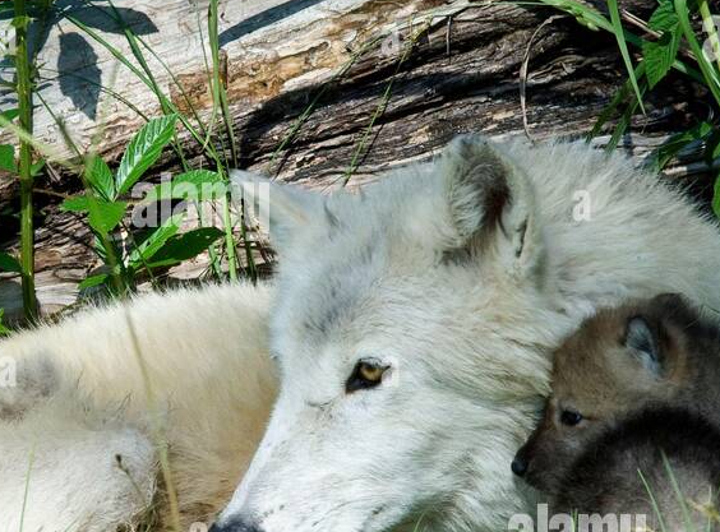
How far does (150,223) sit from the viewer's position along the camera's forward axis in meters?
4.45

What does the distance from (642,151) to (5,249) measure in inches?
79.4

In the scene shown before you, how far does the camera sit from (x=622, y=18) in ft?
15.4

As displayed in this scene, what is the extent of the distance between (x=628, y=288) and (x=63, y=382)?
54.0 inches

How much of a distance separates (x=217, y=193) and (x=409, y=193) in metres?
0.96

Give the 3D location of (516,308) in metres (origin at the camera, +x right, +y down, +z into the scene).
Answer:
(0.33, 0.09, 3.24)

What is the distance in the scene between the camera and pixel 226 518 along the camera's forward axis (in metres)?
3.05

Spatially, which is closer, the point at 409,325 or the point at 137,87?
the point at 409,325

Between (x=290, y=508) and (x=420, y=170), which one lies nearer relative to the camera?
(x=290, y=508)

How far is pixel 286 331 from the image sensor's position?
3.38 meters

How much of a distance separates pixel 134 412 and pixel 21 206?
101 centimetres

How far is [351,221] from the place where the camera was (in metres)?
3.48

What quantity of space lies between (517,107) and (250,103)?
84 cm

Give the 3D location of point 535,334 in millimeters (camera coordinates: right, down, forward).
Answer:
(375, 149, 3233)

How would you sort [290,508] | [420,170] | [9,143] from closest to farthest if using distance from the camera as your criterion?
[290,508], [420,170], [9,143]

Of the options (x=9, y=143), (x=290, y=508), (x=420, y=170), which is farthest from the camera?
(x=9, y=143)

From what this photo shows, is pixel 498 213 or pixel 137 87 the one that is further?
pixel 137 87

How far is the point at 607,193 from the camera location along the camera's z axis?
348 cm

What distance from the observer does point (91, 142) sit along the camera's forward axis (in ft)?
14.4

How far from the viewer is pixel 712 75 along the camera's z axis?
4.11m

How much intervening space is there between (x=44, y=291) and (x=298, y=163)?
88 cm

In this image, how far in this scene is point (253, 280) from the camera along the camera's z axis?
466 centimetres

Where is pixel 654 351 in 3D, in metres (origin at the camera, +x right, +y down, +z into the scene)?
(0.59, 0.17, 3.08)
